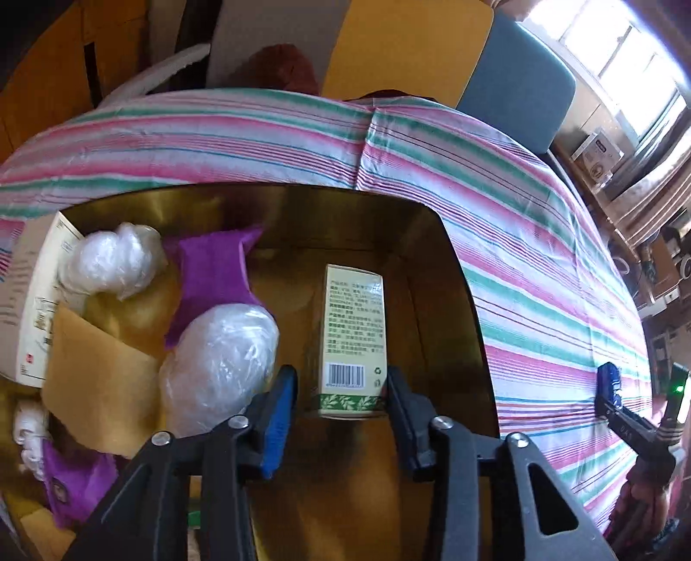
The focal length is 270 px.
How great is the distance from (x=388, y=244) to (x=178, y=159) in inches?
7.80

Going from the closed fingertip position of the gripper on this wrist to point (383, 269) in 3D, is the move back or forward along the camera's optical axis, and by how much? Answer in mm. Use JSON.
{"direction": "forward", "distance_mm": 41}

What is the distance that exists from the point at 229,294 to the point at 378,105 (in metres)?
0.34

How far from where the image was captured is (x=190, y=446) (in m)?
0.07

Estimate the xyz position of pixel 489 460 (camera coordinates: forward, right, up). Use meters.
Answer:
(0.062, 0.047, -0.050)

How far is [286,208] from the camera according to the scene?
134 mm

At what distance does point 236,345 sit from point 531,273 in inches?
11.31

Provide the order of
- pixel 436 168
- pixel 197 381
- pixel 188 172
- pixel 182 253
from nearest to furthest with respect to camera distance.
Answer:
pixel 197 381
pixel 182 253
pixel 188 172
pixel 436 168

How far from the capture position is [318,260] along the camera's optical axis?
6.46 inches

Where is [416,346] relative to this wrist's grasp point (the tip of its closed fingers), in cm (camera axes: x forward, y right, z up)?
(2.2, 4.6, 0.7)

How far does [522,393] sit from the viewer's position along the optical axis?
16.8 centimetres

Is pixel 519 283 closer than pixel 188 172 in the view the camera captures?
No

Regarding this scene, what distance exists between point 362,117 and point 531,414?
13.41 inches

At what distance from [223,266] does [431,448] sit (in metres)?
0.11

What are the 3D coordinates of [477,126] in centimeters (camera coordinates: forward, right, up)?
(27.8, 19.5, 24.8)

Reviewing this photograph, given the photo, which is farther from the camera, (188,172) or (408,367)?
(188,172)

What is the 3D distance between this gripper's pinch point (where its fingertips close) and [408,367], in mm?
44

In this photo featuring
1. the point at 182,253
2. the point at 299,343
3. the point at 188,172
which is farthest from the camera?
the point at 188,172

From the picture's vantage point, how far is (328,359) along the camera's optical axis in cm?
10.7

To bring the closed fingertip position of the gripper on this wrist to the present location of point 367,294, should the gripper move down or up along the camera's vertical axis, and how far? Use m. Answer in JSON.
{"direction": "up", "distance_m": 0.038}

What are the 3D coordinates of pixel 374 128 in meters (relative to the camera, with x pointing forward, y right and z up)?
(0.240, 0.037, 0.185)

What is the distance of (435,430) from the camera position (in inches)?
2.87

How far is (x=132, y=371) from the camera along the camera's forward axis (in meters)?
0.09

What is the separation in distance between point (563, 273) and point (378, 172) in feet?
0.91

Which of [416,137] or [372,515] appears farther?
[416,137]

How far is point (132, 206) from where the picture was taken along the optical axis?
0.11 metres

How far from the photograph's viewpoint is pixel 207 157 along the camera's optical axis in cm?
18.8
